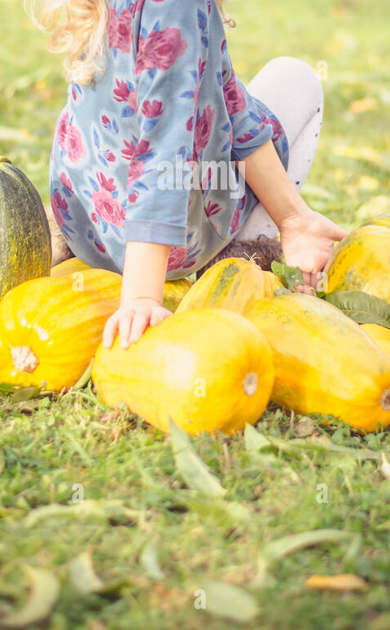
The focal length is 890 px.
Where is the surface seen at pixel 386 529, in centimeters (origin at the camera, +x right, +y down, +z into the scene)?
(42, 46, 200)

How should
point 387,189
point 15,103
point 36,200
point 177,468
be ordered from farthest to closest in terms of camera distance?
1. point 15,103
2. point 387,189
3. point 36,200
4. point 177,468

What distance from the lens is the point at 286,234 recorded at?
2842mm

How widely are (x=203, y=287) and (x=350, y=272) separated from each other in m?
0.50

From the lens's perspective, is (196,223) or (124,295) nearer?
(124,295)

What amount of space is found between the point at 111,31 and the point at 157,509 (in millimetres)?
1265

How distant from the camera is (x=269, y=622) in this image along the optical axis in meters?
1.70

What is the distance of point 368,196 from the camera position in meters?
4.28

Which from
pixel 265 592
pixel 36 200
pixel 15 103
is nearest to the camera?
pixel 265 592

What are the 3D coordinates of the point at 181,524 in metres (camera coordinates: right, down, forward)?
(-0.03, 0.44, 1.97)

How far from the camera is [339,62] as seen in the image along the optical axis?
7.54 meters

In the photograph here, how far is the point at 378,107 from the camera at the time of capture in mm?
6064

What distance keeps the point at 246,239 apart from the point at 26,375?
37.0 inches

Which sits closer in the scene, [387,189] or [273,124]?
[273,124]

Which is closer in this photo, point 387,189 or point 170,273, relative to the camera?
point 170,273

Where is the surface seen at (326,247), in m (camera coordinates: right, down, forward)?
(0.42, -0.21, 2.84)

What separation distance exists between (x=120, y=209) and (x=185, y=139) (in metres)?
0.42

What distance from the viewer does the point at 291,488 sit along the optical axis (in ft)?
6.92

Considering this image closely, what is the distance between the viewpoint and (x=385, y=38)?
8.91m

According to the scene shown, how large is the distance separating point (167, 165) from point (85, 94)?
0.50 meters

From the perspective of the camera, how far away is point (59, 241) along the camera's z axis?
301 centimetres

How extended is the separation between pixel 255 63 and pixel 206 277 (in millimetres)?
4925

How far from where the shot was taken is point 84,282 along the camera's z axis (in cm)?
250
